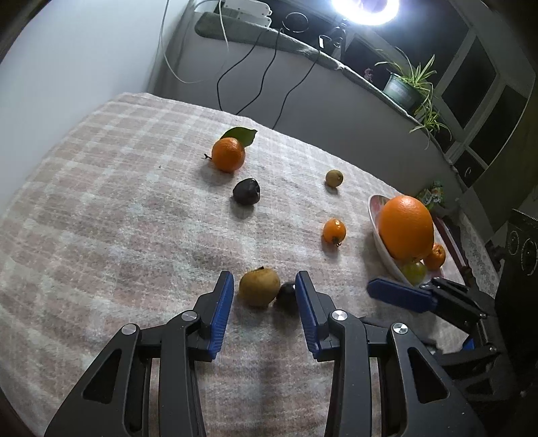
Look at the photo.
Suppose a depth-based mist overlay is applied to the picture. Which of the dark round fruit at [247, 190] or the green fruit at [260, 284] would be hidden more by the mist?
the dark round fruit
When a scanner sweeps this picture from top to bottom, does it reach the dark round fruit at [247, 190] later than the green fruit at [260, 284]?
no
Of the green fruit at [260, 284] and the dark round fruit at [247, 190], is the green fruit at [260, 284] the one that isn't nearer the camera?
no
